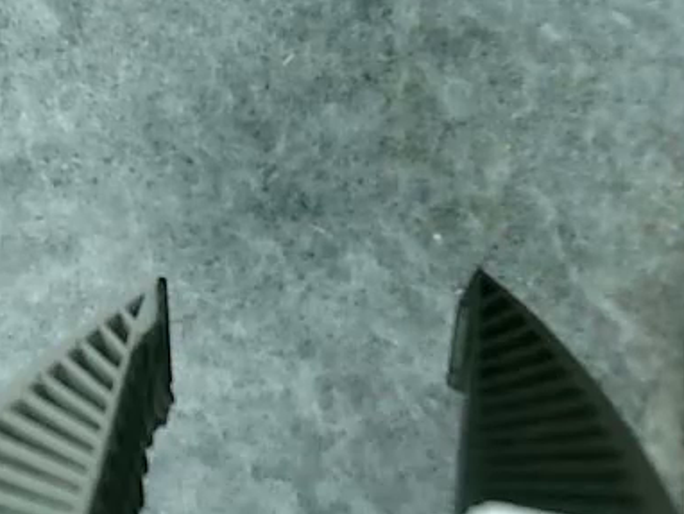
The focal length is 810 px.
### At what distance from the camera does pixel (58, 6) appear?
0.141 m

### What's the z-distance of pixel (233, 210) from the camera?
0.150 m

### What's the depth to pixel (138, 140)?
0.146 m

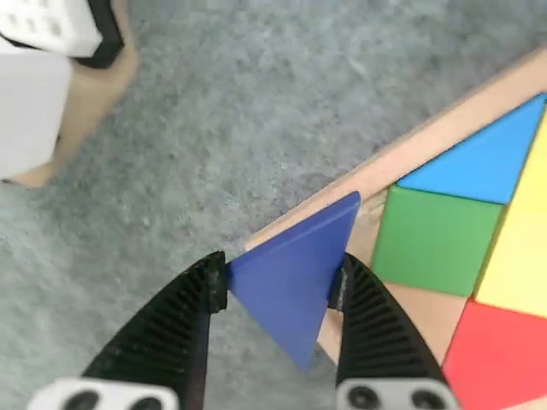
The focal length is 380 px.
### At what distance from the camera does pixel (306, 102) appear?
0.138 m

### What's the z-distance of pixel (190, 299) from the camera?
0.104 m

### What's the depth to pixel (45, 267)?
0.192 m

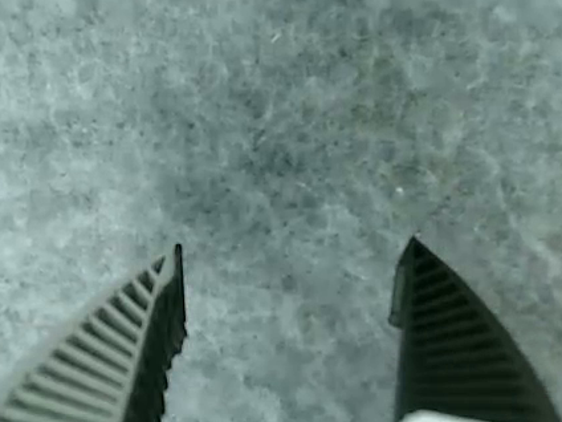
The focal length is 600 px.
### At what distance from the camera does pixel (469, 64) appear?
0.132 m

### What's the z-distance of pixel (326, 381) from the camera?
0.145 m

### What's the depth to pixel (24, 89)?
0.125 m

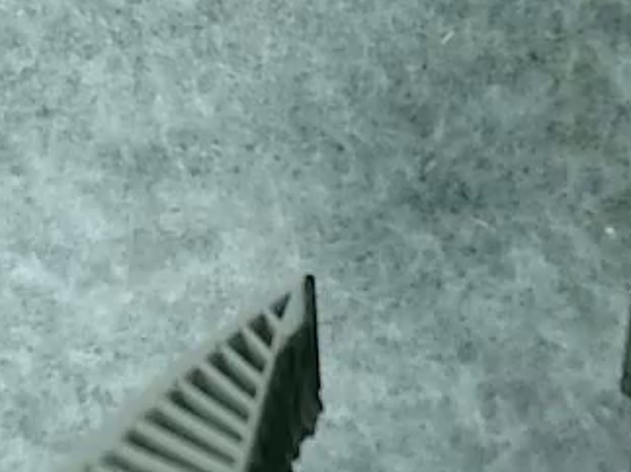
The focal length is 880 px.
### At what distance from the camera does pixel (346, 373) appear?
0.157 m

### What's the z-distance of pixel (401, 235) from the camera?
0.152 m

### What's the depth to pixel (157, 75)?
0.152 m

